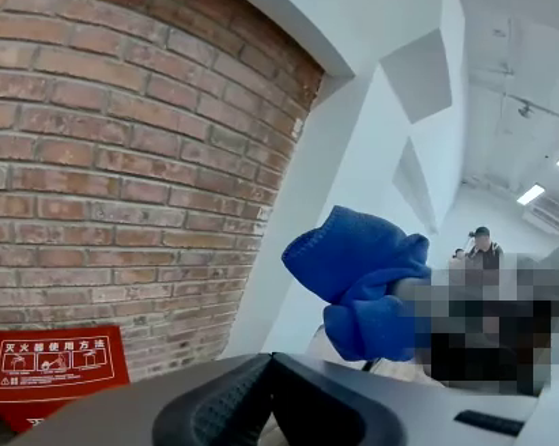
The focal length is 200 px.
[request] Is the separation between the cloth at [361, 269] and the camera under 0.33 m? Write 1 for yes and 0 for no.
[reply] 1
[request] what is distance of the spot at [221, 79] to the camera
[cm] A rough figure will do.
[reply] 47 cm.
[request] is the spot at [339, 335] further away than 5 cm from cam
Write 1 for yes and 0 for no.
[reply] 1
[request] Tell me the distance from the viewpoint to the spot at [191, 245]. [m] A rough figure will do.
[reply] 0.58 m.
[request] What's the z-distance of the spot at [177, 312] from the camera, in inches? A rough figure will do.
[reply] 24 in.
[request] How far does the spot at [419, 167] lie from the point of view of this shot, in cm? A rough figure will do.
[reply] 126 cm.
